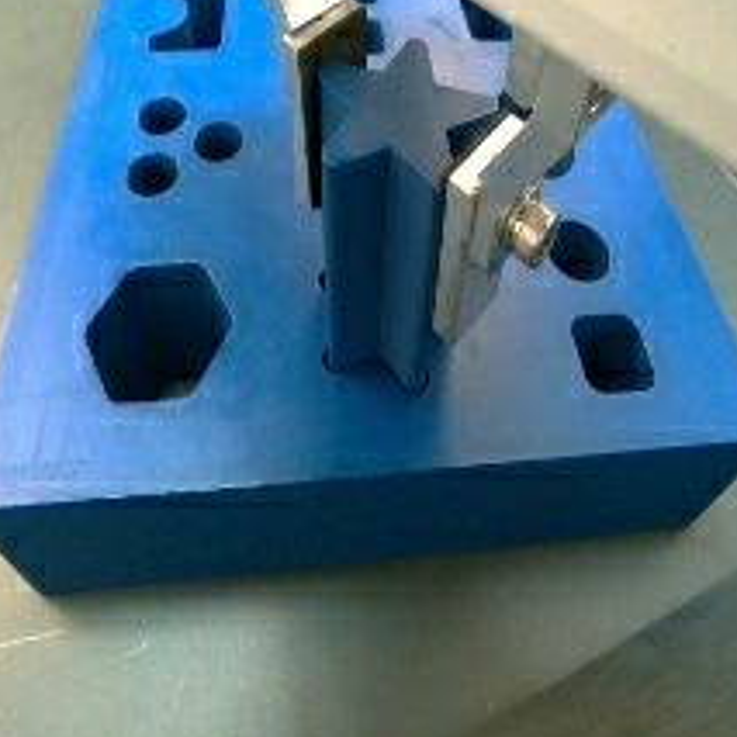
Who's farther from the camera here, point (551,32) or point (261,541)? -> point (261,541)
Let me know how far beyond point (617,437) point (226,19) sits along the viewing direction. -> roughly 8.7 centimeters
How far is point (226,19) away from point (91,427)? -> roughly 16.5 centimeters
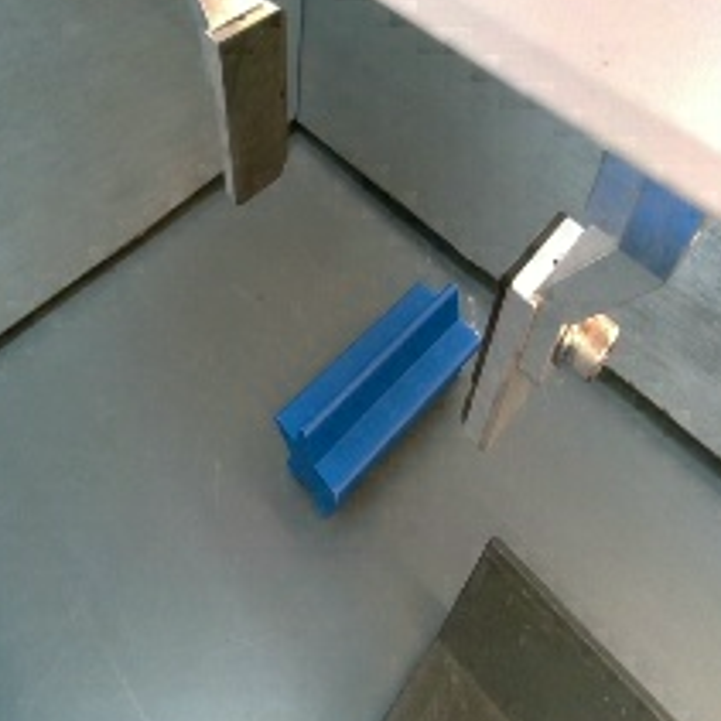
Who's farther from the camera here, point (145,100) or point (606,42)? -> point (145,100)
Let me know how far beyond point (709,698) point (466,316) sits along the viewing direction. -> roughly 9.5 centimeters
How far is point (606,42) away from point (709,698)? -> roughly 23.3 centimeters
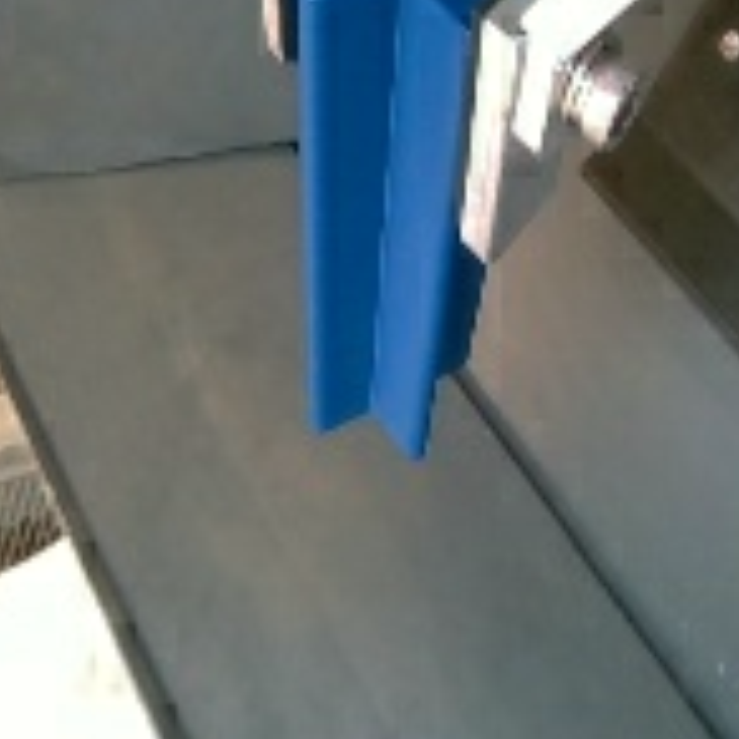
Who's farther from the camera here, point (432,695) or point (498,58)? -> point (432,695)
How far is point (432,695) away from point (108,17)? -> roughly 34.6 centimeters
